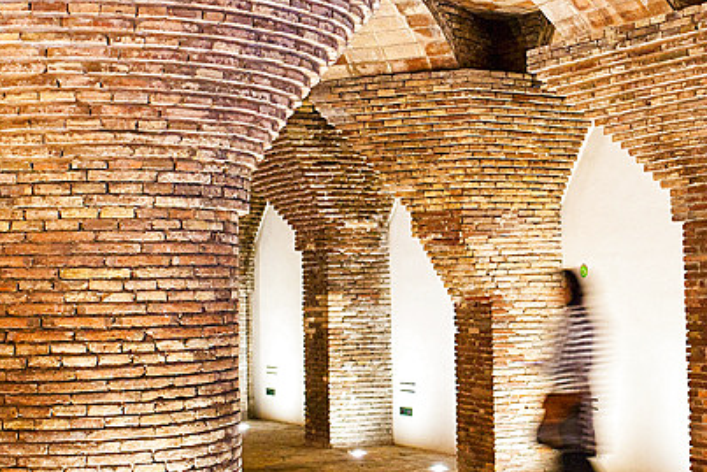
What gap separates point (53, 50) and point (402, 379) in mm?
8033

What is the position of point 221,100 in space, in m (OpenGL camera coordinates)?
(-0.65, 0.68, -6.56)

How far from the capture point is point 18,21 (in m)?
6.19

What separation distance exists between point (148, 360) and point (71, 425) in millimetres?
457

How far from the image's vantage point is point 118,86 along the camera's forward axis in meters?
6.32

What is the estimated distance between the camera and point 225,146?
6.70 metres

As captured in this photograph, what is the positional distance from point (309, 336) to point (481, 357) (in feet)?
10.6

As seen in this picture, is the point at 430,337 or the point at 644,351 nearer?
the point at 644,351

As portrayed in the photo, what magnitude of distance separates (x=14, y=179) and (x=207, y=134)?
0.93 metres

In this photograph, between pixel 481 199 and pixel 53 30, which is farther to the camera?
pixel 481 199

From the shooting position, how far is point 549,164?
1096cm

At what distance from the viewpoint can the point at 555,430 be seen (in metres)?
7.46

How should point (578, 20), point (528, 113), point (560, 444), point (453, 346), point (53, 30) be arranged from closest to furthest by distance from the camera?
point (53, 30) < point (560, 444) < point (578, 20) < point (528, 113) < point (453, 346)

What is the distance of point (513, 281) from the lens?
11031 millimetres

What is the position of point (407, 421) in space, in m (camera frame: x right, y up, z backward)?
(0.58, -1.93, -13.59)

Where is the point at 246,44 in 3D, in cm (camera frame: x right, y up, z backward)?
(-52, 94, -643)

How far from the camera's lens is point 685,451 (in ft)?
32.5

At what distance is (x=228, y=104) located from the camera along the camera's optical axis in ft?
21.6

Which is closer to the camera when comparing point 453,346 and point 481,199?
point 481,199

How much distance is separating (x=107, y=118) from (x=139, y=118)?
0.48ft

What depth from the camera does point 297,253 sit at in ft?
52.6

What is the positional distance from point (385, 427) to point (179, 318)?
7.53 meters

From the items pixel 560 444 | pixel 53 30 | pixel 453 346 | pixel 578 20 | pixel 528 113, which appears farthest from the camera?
pixel 453 346
